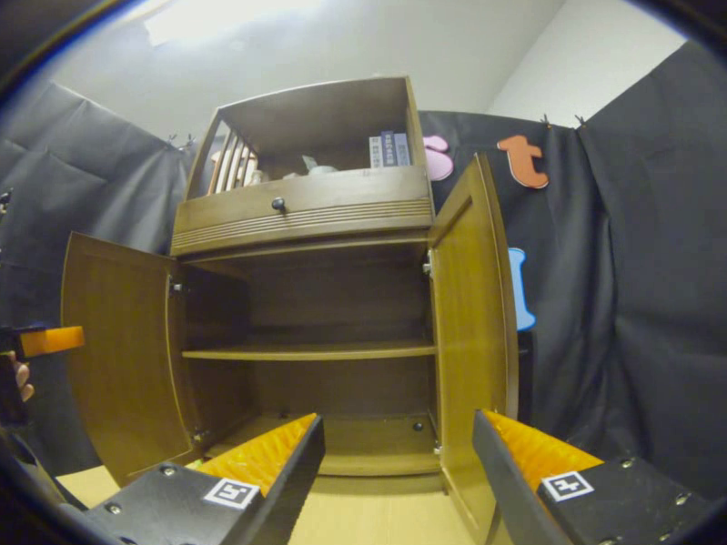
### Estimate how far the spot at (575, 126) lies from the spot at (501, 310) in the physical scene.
My estimate is 1.471 metres.

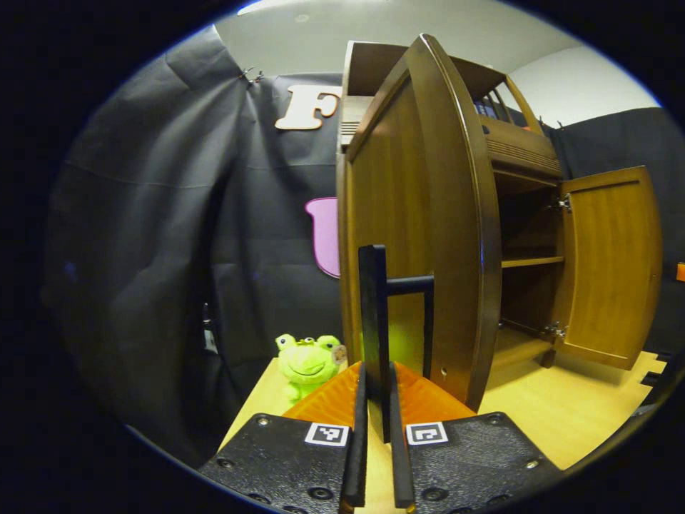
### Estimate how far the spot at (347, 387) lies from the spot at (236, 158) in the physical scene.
My estimate is 0.577 metres.

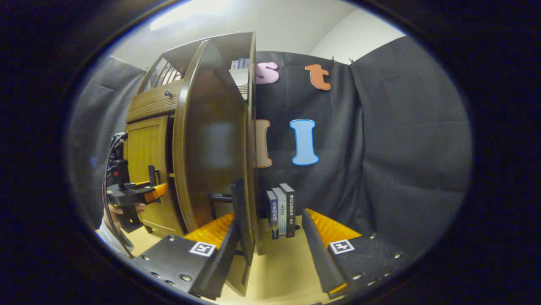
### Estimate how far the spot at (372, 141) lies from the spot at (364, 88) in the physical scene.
My estimate is 0.467 metres.

